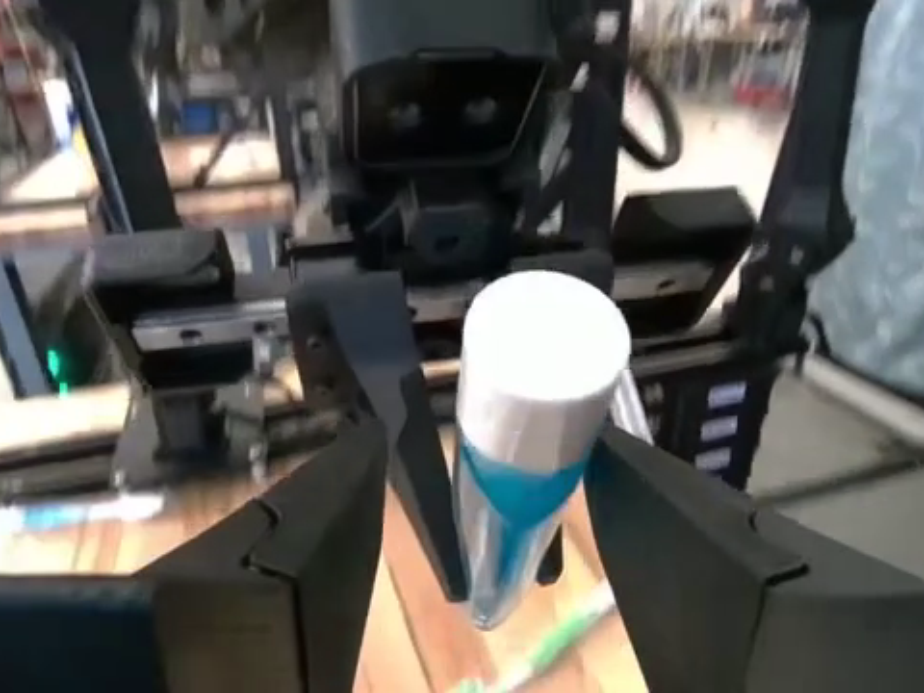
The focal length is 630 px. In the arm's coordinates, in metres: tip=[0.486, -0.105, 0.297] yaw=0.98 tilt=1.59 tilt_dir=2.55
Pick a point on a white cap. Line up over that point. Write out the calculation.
White cap: pixel (547, 335)
Spot straight below the gripper: (492, 529)
Error right in the picture ≈ 0.006 m
Error up in the picture ≈ -0.019 m (measured parallel to the ground, though from here the point appears above the landing spot)
Picture right, in the arm's axes = (cos(yaw), sin(yaw)) = (cos(0.98), sin(0.98)) = (0.557, 0.830)
Picture up, in the arm's axes = (-sin(yaw), cos(yaw)) = (-0.830, 0.557)
Move = error right × picture right + error up × picture up = 0.006 × (0.557, 0.830) + (-0.019) × (-0.830, 0.557) = (0.019, -0.006) m
Target = tip + move = (0.486, -0.105) + (0.019, -0.006) = (0.505, -0.111) m
Distance to move = √(0.019² + (-0.006)²) = 0.01992 m
Lined up already (within 0.02 m)? 0.01992 < 0.02, so yes
